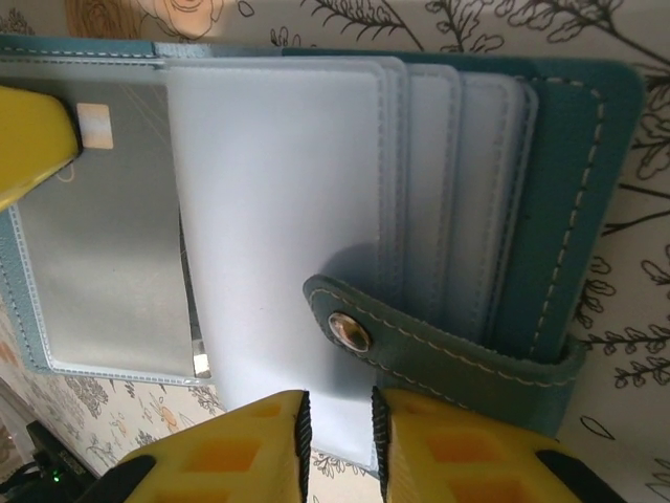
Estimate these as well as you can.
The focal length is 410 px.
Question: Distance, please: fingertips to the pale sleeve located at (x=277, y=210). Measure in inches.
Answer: About 2 inches

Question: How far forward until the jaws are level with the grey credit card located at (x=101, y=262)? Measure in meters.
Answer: About 0.03 meters

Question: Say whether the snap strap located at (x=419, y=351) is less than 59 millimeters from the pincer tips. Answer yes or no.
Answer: Yes

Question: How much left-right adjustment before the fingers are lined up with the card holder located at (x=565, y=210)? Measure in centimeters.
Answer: Right: 3 centimeters

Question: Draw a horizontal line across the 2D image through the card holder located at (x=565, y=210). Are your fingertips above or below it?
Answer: Below

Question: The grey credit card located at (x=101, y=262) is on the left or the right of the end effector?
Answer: Left

